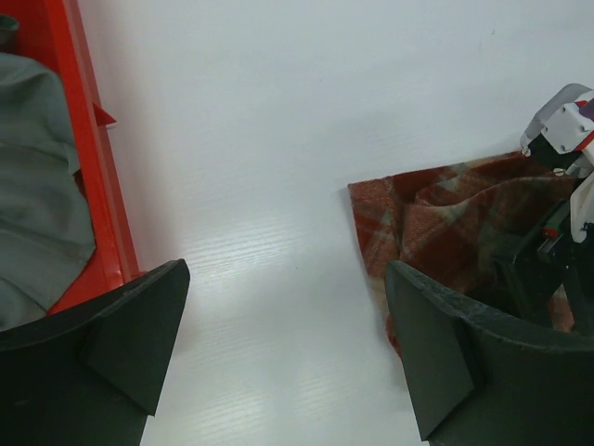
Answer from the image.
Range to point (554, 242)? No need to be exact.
21cm from the camera.
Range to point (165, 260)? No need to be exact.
33cm from the camera.
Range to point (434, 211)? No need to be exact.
32cm from the camera.
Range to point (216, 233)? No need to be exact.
34cm from the camera.
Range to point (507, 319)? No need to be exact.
9cm from the camera.
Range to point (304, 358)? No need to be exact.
33cm from the camera.
